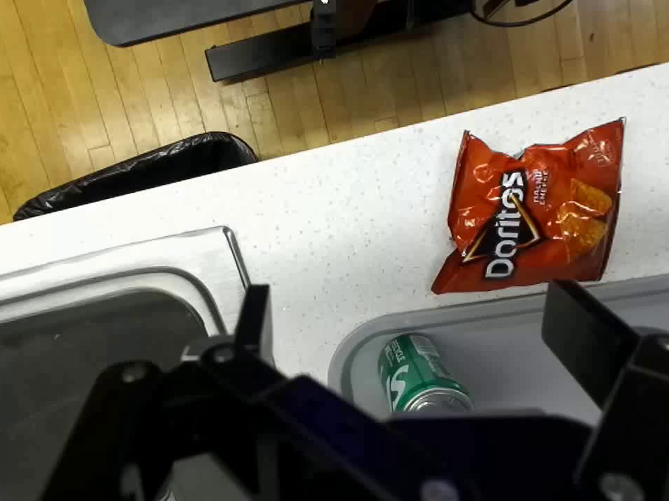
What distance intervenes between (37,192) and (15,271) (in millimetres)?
919

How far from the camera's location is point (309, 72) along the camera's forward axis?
117.9cm

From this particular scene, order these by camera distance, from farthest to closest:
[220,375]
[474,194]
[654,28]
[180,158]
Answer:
[654,28] → [180,158] → [474,194] → [220,375]

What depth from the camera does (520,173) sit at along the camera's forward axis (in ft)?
1.239

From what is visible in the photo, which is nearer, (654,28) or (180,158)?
(180,158)

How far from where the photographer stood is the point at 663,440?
85 millimetres

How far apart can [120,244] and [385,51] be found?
3.062ft

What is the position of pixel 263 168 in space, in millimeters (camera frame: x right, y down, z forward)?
(-58, -66, 412)

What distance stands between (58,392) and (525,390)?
1.397 ft

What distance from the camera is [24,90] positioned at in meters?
1.154

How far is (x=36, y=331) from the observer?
1.456 ft

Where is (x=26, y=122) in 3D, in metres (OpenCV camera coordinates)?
(-0.724, -0.302, 1.170)

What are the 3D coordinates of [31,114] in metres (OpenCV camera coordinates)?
(-0.711, -0.319, 1.167)

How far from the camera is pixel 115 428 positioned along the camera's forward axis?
91 mm

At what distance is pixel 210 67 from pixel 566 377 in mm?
958

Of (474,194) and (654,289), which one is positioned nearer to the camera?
(474,194)

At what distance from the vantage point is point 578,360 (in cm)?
14.5

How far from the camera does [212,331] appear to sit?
42.4cm

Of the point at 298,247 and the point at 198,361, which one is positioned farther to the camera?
the point at 298,247

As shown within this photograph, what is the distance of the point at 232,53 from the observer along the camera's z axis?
110.4 centimetres

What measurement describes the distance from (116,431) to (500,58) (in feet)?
4.179

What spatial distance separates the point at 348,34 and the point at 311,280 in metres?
0.770

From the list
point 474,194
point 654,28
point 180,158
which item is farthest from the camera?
point 654,28
